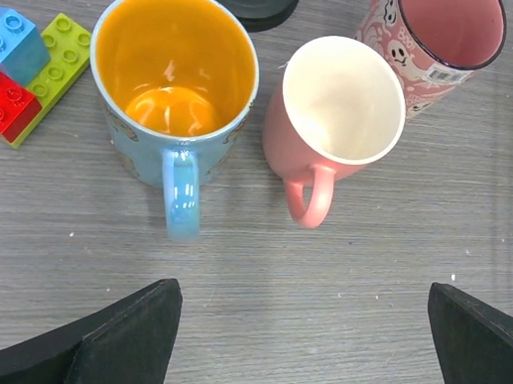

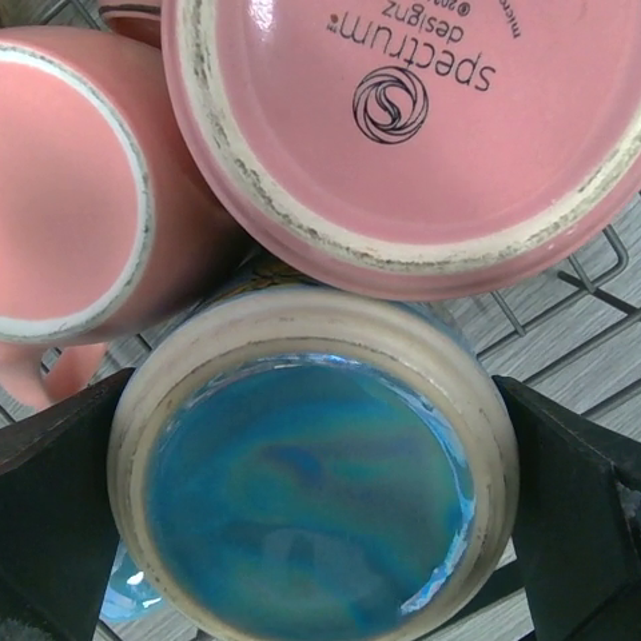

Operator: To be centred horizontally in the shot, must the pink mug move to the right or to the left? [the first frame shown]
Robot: Left
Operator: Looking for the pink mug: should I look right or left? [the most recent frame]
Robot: Left
